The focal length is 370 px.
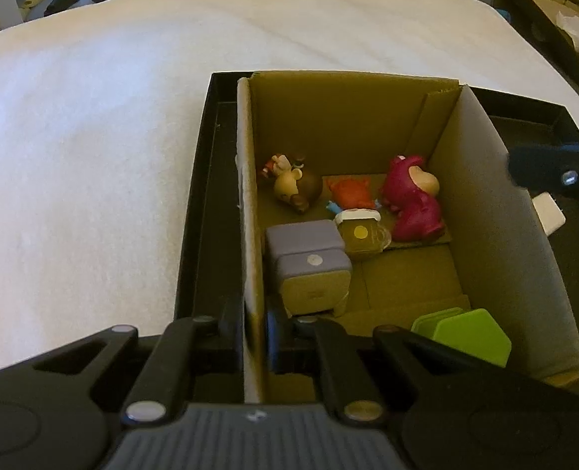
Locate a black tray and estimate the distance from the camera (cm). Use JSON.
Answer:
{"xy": [195, 211], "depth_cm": 25.0}

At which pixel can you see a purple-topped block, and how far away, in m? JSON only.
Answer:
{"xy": [312, 268], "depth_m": 0.190}

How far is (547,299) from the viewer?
15.1 centimetres

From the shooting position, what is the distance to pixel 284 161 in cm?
24.1

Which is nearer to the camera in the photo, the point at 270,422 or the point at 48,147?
the point at 270,422

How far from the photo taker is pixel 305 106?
21.7cm

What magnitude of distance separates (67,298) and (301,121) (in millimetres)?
200

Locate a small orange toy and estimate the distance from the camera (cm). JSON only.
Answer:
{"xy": [352, 191], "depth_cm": 24.2}

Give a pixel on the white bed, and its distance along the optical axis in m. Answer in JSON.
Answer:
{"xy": [35, 131], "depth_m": 0.313}

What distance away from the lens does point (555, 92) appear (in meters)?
0.416

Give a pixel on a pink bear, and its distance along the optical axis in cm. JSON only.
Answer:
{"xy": [412, 201], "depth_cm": 23.9}

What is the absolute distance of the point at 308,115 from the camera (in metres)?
0.223

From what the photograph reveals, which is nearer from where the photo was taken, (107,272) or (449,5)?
(107,272)

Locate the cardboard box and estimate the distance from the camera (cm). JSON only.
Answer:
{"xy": [247, 201], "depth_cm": 15.5}

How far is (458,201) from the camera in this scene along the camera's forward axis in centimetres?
23.6

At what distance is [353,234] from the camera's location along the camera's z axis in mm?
228

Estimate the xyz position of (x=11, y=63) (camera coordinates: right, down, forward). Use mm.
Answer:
(-416, -258, 398)

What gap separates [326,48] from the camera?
41.3 centimetres

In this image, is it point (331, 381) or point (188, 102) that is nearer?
point (331, 381)

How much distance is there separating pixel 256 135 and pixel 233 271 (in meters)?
0.089

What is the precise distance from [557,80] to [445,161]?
414mm

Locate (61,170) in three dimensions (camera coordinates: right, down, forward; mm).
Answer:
(-205, -57, 285)

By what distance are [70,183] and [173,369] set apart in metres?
0.271
